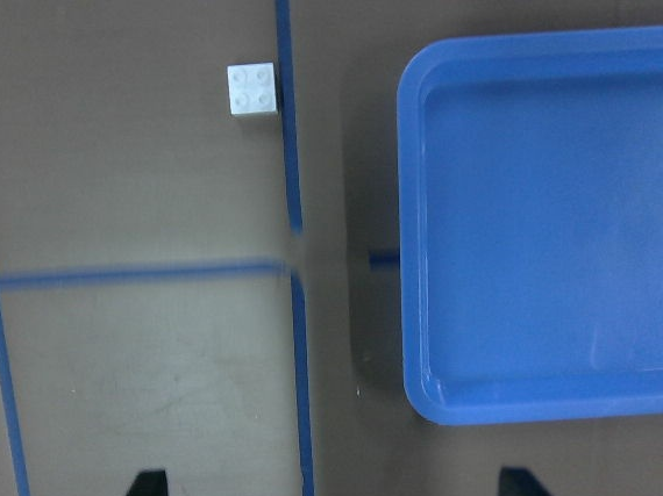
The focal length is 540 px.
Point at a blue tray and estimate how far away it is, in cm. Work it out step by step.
Location: (532, 133)
Edges: (529, 35), (538, 419)
Apparent span = √((538 − 529)² + (419 − 35)²) = 384 px
Physical span ≈ 27.2 cm
Depth = focal length × physical span ÷ apparent span = 540 × 27.2 ÷ 384 = 38.2 cm
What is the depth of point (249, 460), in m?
0.451
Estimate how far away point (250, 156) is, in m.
0.403
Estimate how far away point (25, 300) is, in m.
0.427
